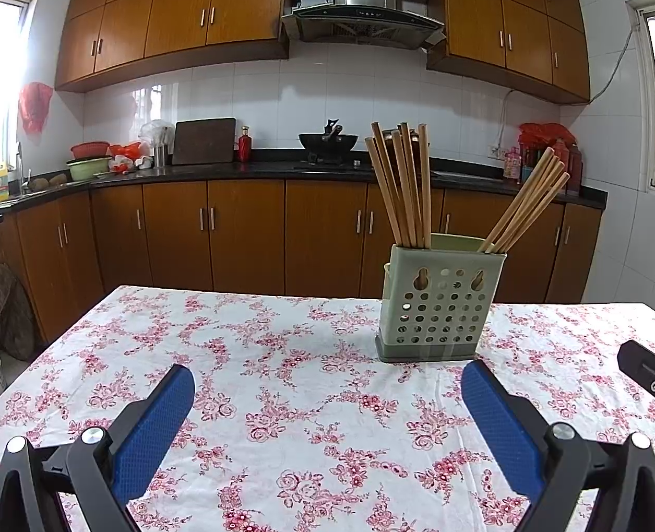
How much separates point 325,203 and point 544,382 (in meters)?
1.239

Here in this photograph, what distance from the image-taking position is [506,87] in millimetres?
1705

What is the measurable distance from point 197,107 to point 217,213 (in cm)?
89.4

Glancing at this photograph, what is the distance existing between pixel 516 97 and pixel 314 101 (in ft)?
4.569

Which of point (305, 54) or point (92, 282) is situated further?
point (305, 54)

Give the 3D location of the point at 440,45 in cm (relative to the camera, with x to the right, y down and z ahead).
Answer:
(63.2, -125.0, 142.5)

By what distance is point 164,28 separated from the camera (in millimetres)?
1262

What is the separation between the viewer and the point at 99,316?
0.391 m

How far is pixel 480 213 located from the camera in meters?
1.456

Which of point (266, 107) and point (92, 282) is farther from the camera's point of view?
point (266, 107)

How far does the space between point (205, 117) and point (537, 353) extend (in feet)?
6.796

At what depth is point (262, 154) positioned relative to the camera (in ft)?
6.122

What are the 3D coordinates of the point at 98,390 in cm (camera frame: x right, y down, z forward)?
(-24.3, 13.0, 25.8)

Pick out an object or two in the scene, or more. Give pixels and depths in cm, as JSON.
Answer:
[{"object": "floral tablecloth", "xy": [277, 430], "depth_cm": 25.4}]

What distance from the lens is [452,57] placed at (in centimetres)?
139.7

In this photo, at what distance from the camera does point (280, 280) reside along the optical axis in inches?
61.85

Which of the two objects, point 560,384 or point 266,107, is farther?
point 266,107

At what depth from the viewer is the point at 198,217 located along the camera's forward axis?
57.00 inches
